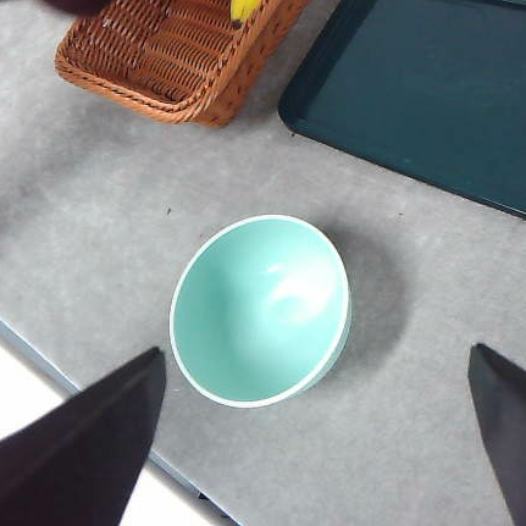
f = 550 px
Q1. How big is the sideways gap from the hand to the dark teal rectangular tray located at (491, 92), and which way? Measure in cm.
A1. Best guess: 12.3 centimeters to the right.

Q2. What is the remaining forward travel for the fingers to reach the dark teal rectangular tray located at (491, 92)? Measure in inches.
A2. Close to 11.7 inches.

